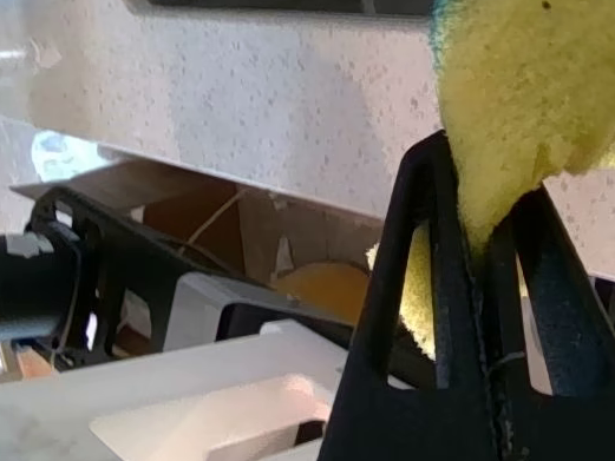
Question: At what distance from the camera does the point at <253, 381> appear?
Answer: 43.8 cm.

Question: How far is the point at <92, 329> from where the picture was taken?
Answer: 66.1 cm.

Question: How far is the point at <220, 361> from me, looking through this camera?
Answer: 45.0 cm.

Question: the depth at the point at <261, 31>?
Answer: 42.1 cm.

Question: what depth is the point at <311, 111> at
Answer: 41.2 cm.

